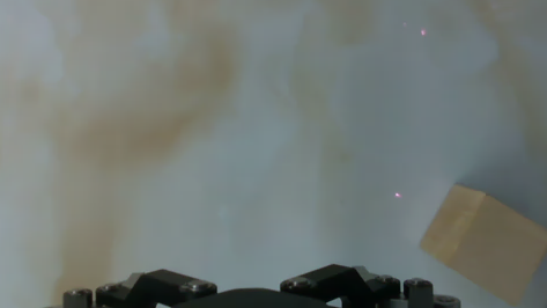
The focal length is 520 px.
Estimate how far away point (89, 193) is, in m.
0.42
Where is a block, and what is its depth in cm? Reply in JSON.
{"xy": [481, 239], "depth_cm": 36.4}
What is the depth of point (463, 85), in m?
0.43
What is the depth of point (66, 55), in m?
0.42
